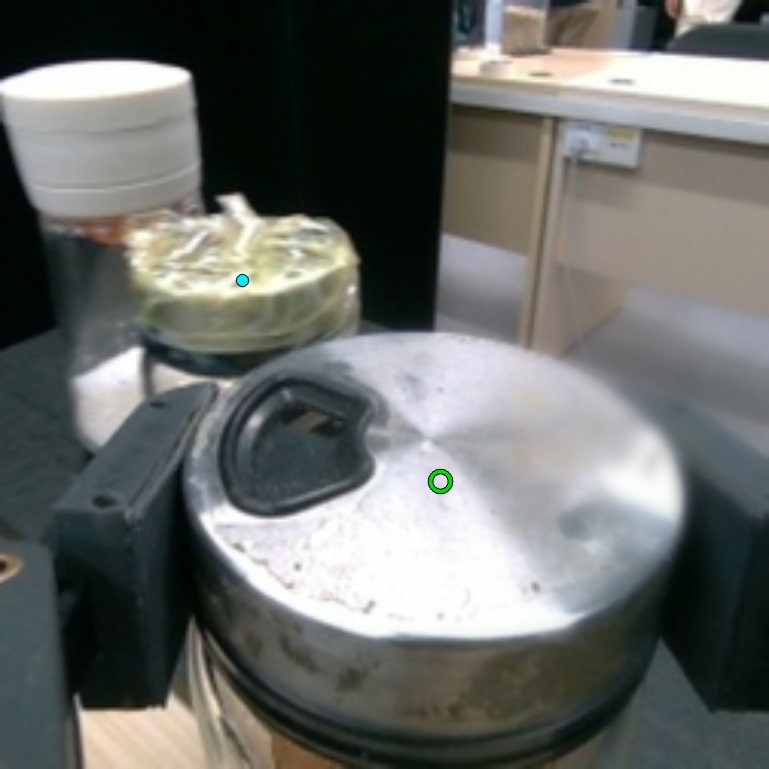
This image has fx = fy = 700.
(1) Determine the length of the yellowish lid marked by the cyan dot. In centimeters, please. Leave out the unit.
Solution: 5.2
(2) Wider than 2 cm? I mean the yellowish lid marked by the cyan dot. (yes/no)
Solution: yes
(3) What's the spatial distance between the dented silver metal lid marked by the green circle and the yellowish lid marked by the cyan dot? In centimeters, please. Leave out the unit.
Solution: 8.9
